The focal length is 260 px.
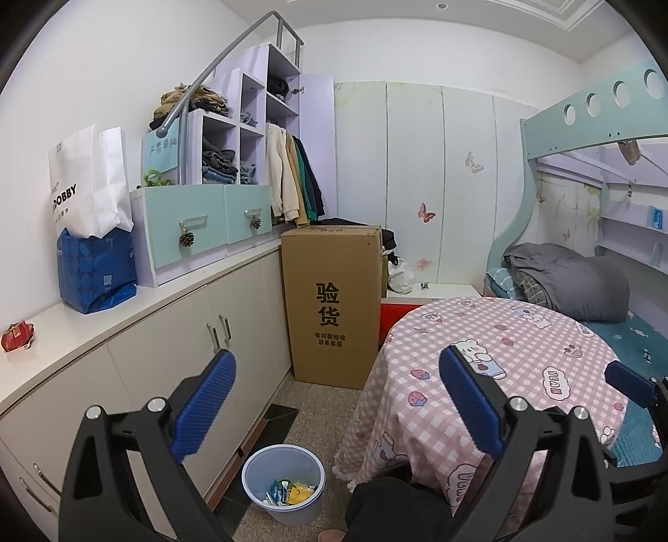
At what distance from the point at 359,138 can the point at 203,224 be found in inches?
49.53

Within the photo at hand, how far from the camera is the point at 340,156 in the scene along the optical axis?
1629 mm

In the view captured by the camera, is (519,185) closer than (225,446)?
No

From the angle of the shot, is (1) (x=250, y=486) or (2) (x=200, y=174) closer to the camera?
(1) (x=250, y=486)

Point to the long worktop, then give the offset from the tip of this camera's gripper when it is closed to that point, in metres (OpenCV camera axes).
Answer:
[125, 311], offset (-0.502, 0.043, 0.323)

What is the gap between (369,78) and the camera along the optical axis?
140.2 cm

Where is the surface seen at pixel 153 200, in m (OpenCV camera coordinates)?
(-0.516, -0.220, 0.564)

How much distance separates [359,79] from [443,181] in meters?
0.949

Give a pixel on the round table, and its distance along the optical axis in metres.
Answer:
[501,375], 0.343 metres

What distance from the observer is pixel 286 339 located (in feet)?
4.336

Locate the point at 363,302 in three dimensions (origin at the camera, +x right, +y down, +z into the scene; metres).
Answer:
(0.124, 0.106, 1.150)

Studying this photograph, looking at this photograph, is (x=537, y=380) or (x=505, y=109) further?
(x=505, y=109)

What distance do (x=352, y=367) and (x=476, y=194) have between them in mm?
1378

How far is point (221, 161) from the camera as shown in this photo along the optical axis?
849 millimetres

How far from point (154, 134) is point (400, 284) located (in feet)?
5.108

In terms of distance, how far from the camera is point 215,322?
0.751 meters

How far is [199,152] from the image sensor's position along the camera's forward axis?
73.4 cm

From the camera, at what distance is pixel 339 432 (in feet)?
3.295

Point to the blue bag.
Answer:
(97, 271)

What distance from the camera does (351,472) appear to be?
0.667 metres
